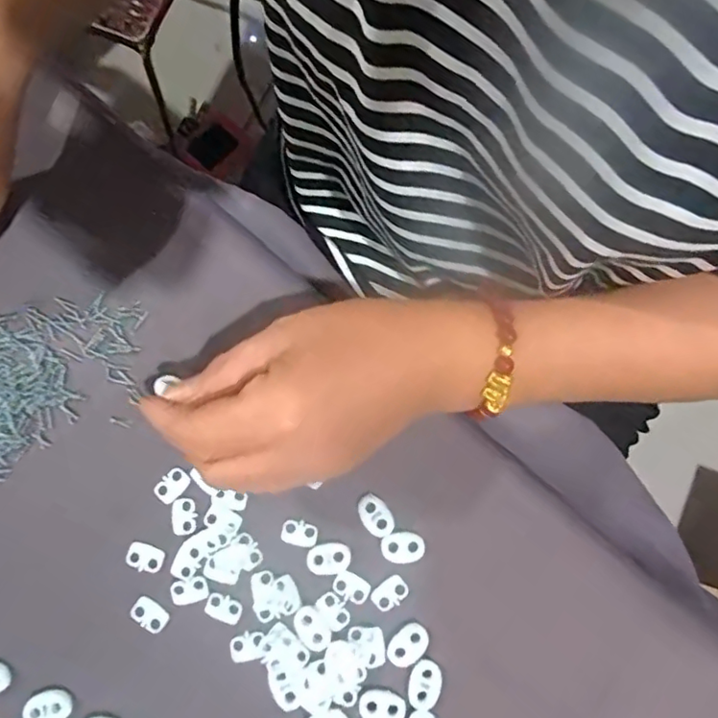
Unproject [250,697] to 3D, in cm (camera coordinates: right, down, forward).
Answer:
(-5.4, 16.7, 28.5)

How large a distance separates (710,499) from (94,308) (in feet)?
2.531

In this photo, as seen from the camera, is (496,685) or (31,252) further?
(31,252)

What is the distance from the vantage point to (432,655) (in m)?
0.287

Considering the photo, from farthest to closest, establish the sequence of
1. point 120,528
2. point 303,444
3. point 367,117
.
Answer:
point 120,528 → point 367,117 → point 303,444

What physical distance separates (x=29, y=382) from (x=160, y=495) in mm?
97

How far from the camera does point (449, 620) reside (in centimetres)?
29.0

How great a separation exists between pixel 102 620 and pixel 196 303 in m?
0.173

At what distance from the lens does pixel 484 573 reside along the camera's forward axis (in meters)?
0.298

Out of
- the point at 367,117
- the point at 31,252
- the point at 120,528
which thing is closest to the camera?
the point at 367,117

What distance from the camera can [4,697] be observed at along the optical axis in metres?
0.284

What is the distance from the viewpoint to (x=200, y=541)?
299 mm

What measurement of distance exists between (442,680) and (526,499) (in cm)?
9.9

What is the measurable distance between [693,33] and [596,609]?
0.833ft

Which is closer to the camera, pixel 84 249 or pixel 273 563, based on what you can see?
pixel 273 563

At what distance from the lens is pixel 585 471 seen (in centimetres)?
39.4

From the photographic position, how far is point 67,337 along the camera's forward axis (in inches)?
12.73

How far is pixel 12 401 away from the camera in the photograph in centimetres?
31.2

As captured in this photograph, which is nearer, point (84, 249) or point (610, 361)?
point (610, 361)

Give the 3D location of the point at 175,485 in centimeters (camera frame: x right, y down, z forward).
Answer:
(-9.8, 6.7, 30.6)

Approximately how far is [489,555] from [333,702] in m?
0.105

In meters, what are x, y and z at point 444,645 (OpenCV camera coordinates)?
(0.043, 0.143, 0.287)

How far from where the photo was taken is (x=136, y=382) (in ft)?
1.040
